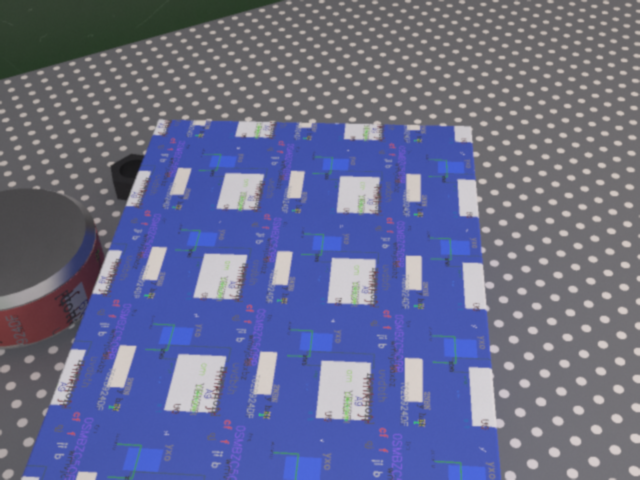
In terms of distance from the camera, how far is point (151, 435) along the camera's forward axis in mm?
282

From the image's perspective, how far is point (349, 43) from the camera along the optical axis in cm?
58.7

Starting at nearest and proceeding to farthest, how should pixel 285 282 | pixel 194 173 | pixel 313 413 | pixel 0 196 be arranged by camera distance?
pixel 313 413, pixel 285 282, pixel 194 173, pixel 0 196

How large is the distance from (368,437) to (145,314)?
4.01 inches

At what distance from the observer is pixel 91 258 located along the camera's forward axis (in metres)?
0.40

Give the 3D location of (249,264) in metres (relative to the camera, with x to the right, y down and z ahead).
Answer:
(-0.029, 0.010, 0.340)

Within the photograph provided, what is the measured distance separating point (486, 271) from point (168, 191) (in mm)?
164

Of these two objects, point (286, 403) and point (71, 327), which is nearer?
point (286, 403)

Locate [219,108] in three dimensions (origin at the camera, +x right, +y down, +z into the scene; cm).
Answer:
(-6.5, -8.5, 53.3)

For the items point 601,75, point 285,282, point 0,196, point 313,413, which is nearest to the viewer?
point 313,413

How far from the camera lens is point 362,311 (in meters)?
0.32

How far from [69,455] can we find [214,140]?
0.18 metres

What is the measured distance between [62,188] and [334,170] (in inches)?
7.23

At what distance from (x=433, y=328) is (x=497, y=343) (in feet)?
0.28

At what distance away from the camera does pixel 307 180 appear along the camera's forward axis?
1.240 ft

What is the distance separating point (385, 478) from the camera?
0.27 meters

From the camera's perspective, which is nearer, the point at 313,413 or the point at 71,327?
the point at 313,413

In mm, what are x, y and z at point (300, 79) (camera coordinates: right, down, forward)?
(-13, -108, 555)

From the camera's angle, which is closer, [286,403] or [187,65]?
[286,403]

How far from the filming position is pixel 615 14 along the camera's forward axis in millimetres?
605

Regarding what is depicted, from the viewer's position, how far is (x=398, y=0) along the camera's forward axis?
63.1 centimetres

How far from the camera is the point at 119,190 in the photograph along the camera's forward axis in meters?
0.47

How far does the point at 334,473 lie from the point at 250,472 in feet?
0.09
